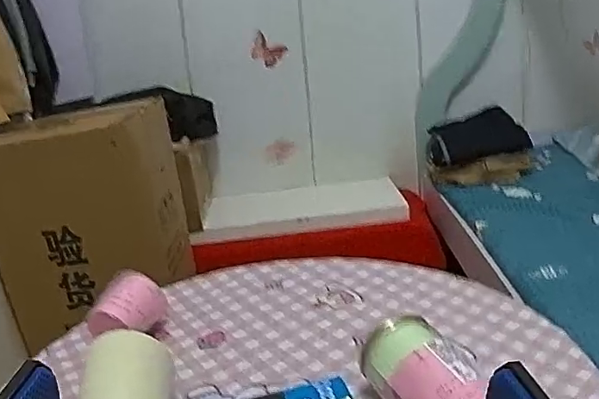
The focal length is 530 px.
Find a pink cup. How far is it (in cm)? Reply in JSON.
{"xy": [133, 300], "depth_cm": 52.4}
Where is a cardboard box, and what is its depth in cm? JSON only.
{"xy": [190, 156], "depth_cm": 156.3}
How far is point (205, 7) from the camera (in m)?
1.673
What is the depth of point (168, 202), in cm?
133.3
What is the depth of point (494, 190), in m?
1.505
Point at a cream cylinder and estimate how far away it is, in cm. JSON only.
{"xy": [128, 377], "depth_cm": 37.5}
